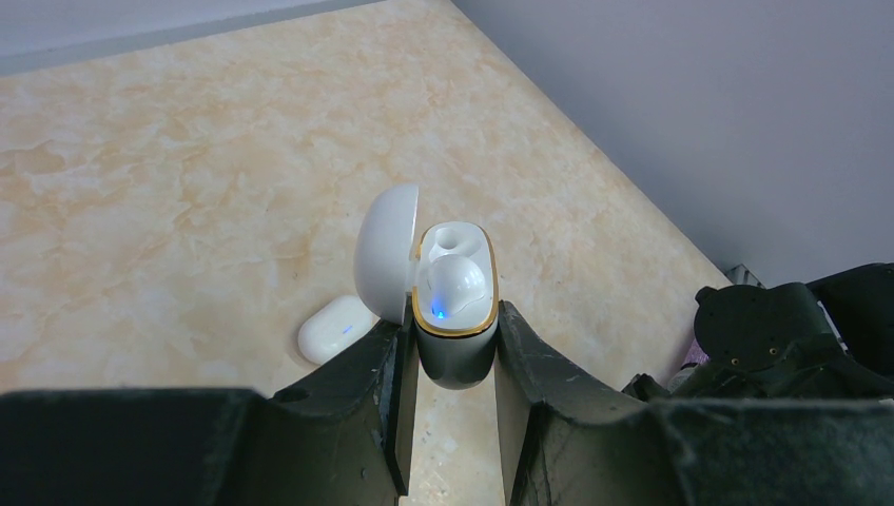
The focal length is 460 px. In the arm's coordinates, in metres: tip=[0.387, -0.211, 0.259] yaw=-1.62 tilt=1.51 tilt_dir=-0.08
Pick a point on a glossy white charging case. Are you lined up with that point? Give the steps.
Glossy white charging case: at (442, 271)
Spot straight below the gripper: (454, 312)
Error right in the image: about -0.018 m
Error up in the image: about -0.008 m (as if seen from straight overhead; perspective puts the point's pixel above the landing spot)
Image right, in the arm's axes = (cos(yaw), sin(yaw)) = (cos(-1.62), sin(-1.62)) = (-0.049, -0.999)
Image up, in the arm's axes = (-sin(yaw), cos(yaw)) = (0.999, -0.049)
Move = error right * image right + error up * image up = -0.018 * (-0.049, -0.999) + (-0.008) * (0.999, -0.049) = (-0.007, 0.018) m
New position = tip + move = (0.387, -0.211) + (-0.007, 0.018) = (0.380, -0.193) m
Distance to move = sqrt((-0.007)^2 + 0.018^2) = 0.019 m
Lined up (within 0.02 m)? 0.019 < 0.02, so yes
